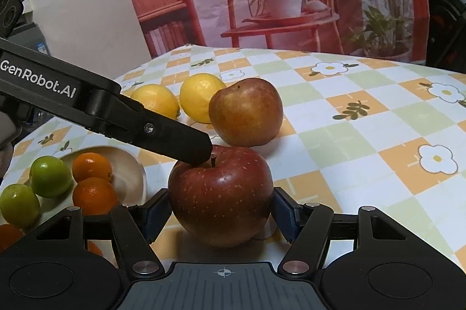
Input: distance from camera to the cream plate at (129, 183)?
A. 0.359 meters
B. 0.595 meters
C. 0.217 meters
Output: C
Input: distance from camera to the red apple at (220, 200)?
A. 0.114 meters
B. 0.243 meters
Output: A
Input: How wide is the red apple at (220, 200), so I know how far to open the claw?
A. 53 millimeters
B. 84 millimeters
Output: A
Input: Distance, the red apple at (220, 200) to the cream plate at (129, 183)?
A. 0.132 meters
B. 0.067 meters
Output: A
